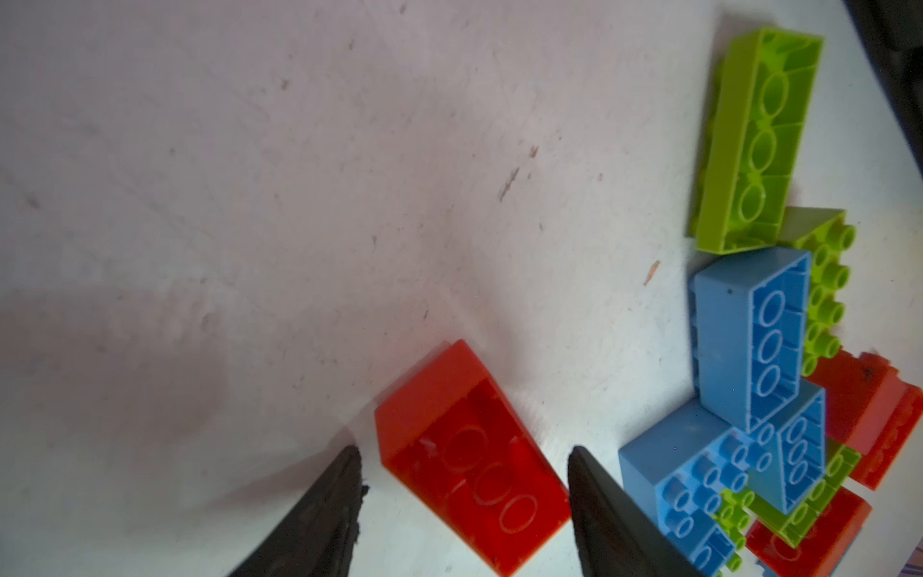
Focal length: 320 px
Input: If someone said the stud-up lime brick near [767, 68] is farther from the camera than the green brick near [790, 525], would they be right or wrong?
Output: Wrong
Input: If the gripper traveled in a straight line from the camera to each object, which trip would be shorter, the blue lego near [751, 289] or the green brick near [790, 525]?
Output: The blue lego
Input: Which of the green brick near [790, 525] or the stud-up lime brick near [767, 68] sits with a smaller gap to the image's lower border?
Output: The green brick
